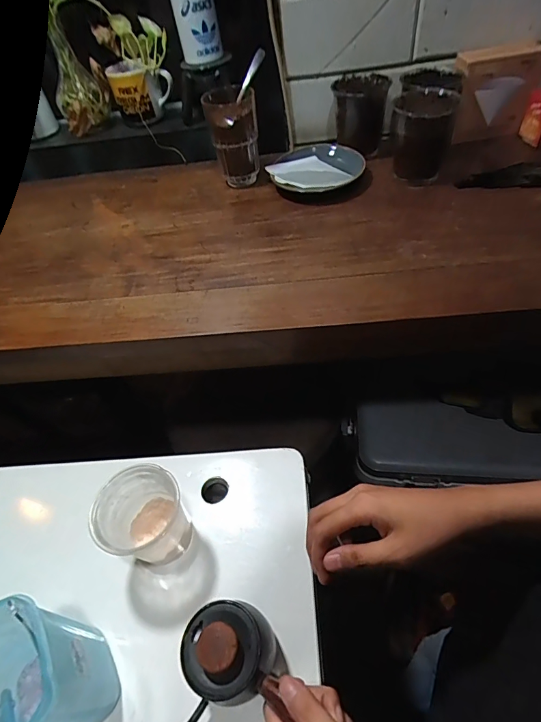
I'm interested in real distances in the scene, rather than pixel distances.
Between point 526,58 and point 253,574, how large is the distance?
2.497 ft

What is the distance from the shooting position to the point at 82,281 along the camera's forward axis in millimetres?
546

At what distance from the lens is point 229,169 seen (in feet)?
2.074

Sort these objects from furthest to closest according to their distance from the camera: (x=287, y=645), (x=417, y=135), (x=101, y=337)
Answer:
(x=417, y=135) > (x=101, y=337) > (x=287, y=645)

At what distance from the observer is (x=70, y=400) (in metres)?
0.740

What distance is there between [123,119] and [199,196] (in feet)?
0.726

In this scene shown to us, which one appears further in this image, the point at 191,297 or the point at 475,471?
the point at 475,471

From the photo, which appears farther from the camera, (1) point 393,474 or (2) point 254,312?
(1) point 393,474

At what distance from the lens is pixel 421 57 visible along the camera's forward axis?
0.593 m

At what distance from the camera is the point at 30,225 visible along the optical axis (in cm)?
64.4

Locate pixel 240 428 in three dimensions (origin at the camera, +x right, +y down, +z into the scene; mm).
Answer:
(-60, 132, 788)

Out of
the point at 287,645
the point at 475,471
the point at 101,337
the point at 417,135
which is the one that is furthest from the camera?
the point at 475,471

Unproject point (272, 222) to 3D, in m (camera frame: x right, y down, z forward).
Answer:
(0.002, -0.200, 0.582)

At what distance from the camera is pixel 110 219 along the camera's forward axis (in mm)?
637

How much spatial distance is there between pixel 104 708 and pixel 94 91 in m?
0.855

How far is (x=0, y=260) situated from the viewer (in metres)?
0.594

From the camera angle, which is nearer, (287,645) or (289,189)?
(287,645)

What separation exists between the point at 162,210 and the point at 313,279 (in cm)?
30.0

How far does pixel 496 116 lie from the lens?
0.634 m

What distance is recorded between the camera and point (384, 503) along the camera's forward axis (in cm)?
33.2

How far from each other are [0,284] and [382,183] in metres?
0.569

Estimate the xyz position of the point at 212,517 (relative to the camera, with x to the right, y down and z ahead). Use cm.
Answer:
(-7.1, 19.3, 49.6)

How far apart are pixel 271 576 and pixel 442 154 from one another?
629mm
